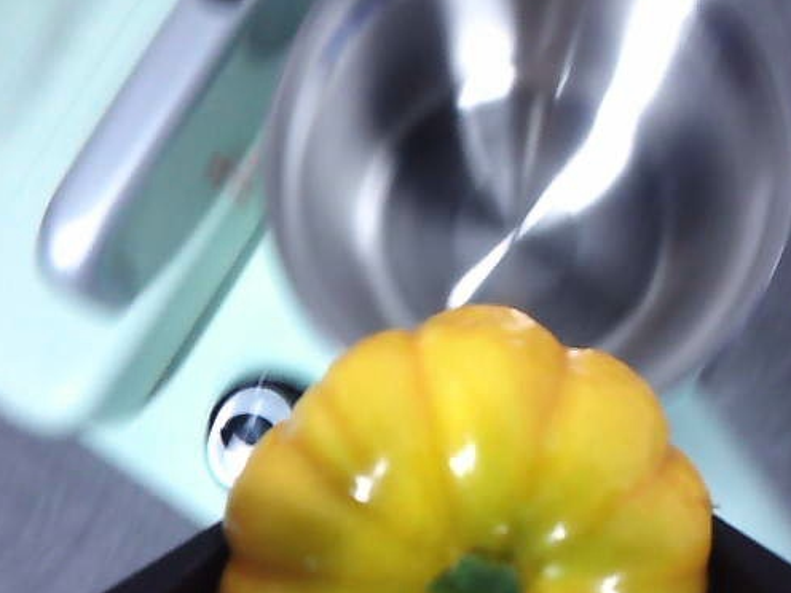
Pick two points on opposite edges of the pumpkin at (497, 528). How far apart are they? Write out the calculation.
True size ≈ 6.9 cm
Edges: (225, 528), (710, 528)
Size in the image = 710 - 225 = 485 px
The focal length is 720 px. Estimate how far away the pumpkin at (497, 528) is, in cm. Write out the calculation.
Distance from the camera = focal length · true size / size in the image = 720 · 6.9 / 485 = 10.2 cm
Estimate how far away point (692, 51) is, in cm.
21.9
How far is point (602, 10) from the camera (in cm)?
23.6
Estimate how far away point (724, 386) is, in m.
0.346
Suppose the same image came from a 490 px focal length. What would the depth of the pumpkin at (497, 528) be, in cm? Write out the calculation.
Distance from the camera = focal length · true size / size in the image = 490 · 6.9 / 485 = 7.0 cm
